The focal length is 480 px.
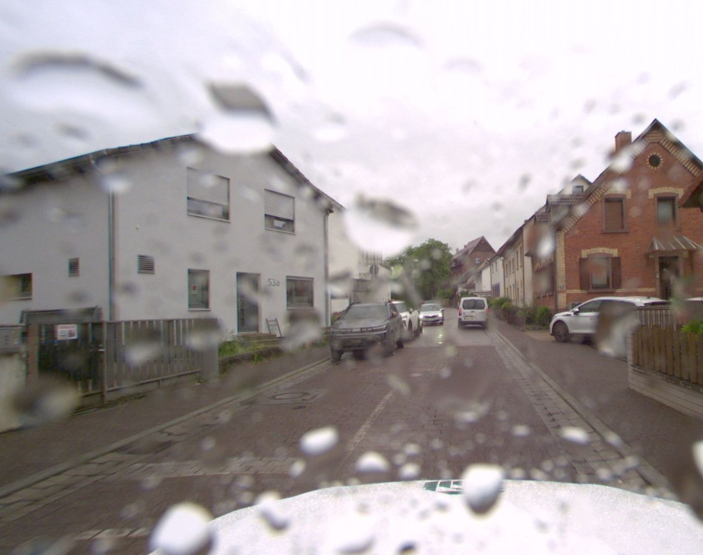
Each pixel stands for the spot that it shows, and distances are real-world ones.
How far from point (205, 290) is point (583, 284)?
16.5 meters

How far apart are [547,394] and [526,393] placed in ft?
1.24

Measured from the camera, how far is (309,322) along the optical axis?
2026 cm

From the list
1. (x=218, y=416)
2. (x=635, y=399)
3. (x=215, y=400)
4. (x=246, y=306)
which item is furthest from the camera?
(x=246, y=306)

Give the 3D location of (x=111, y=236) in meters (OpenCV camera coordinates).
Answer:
(-6.10, -1.03, 14.60)

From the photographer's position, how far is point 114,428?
706cm

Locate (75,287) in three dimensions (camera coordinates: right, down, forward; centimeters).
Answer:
(-740, 31, 1553)

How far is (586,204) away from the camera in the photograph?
2202cm

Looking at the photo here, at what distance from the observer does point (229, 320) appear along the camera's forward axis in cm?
1698

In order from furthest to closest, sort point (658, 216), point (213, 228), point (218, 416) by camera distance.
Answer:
1. point (658, 216)
2. point (213, 228)
3. point (218, 416)

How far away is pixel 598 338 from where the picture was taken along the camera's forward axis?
1415 cm

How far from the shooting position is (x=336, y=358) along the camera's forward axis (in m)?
14.6

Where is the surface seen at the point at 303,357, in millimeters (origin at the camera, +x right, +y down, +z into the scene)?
(-1286, 2379, 15123)

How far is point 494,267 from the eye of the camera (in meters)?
62.0

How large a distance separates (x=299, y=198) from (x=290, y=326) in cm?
500

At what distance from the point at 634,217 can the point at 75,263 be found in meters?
22.2

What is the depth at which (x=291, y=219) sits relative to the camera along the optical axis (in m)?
19.9

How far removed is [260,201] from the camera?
18.6 metres

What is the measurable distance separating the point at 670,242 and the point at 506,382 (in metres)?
17.1

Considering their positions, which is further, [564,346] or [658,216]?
[658,216]

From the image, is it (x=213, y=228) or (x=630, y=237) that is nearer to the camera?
(x=213, y=228)

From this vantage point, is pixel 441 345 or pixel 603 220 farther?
pixel 603 220

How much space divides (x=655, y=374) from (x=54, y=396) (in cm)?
850
